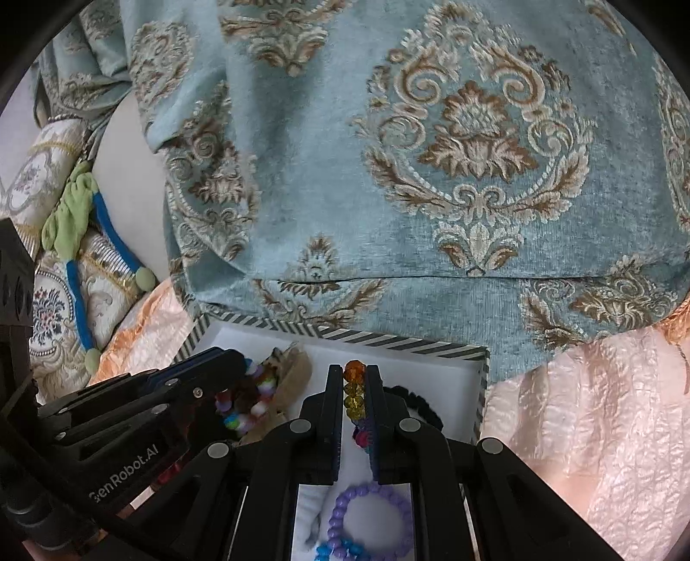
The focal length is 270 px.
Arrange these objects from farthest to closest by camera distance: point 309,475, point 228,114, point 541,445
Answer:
point 228,114 → point 541,445 → point 309,475

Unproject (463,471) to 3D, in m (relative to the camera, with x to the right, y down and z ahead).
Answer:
(0.035, 0.050, 0.063)

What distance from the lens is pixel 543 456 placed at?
118 mm

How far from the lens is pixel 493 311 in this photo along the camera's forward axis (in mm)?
214

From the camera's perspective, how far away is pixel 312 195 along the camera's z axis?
25.8 cm

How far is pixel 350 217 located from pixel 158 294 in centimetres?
49.1

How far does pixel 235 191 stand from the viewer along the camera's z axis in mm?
311

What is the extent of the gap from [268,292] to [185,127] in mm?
247

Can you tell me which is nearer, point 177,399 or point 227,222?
point 177,399

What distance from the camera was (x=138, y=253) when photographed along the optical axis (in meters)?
0.593

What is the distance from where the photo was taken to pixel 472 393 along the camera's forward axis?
184 millimetres

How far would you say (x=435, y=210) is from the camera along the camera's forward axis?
21.3cm

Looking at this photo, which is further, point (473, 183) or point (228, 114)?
point (228, 114)

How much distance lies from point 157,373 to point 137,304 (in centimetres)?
70.9

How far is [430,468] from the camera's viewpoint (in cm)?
6.0

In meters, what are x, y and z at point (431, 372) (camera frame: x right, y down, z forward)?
(0.069, 0.055, 0.208)

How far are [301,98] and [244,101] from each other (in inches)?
2.32

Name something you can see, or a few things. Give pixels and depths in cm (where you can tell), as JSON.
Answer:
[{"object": "black hair tie", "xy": [414, 401]}, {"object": "rainbow crystal bracelet", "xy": [355, 391]}, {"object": "beige bow", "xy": [293, 376], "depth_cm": 22.7}, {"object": "purple bead bracelet", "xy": [371, 522]}]
